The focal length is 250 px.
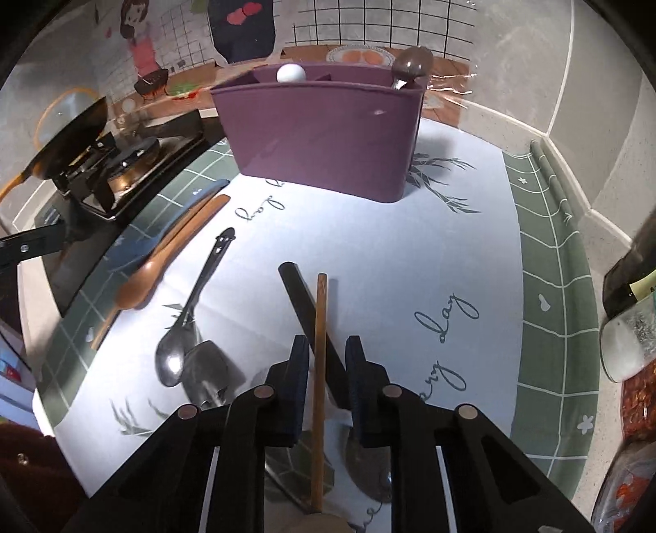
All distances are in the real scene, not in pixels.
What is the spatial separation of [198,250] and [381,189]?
0.534 feet

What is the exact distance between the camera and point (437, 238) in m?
0.187

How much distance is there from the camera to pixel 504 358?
0.130 meters

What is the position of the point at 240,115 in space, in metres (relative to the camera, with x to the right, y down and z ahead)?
(-0.076, -0.145, 0.180)

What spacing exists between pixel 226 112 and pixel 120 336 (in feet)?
0.709

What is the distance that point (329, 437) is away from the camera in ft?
0.375

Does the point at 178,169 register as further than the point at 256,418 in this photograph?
Yes

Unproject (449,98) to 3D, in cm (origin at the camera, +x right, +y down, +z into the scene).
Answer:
(18.3, -26.8, 27.1)

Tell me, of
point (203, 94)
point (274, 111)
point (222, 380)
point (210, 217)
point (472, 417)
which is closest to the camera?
point (472, 417)

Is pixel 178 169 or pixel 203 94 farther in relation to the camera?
pixel 203 94

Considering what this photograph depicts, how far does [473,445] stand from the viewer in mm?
49

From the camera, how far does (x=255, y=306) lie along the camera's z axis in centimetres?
16.2

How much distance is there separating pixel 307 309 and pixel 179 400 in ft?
0.343

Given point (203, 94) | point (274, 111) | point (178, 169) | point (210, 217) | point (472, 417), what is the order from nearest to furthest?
point (472, 417), point (274, 111), point (210, 217), point (178, 169), point (203, 94)

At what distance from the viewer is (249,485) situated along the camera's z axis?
4.0 cm

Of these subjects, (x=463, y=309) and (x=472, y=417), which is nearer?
(x=472, y=417)

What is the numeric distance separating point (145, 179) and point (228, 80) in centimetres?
17.8

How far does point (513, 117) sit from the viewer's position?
0.243 m

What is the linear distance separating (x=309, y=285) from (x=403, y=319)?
66mm

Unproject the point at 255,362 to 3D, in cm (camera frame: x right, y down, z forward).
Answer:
(-4.3, 5.0, 14.1)

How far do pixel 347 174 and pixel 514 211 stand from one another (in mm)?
179

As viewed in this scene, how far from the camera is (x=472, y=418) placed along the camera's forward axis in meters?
0.060

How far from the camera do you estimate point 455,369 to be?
0.131 meters
